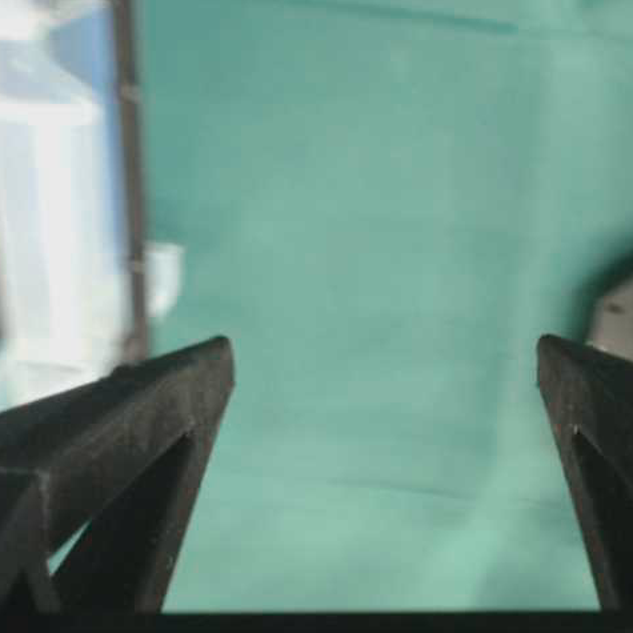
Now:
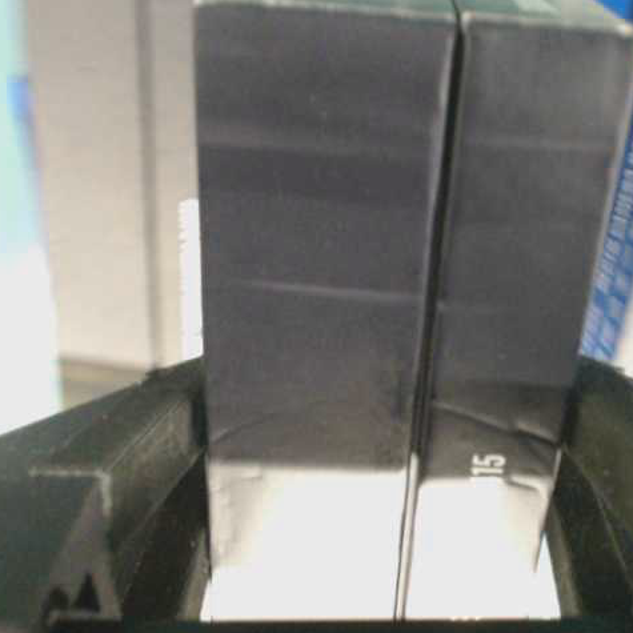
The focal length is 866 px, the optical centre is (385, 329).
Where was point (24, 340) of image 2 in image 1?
out of view
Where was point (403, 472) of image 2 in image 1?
out of view
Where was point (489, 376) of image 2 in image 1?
out of view
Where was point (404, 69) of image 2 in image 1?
out of view
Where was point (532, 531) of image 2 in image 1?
out of view
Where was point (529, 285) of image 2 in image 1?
out of view
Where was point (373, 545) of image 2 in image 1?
out of view
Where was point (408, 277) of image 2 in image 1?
out of view
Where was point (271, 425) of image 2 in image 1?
out of view
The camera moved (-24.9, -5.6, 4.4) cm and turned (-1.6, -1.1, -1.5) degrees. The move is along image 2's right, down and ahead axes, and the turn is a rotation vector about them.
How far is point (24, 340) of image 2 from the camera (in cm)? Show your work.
Match in image 1: out of view, so can't triangulate
Depth ≈ 31.5 cm
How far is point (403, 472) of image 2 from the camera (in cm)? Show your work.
Match in image 1: out of view, so can't triangulate
Depth ≈ 12.8 cm
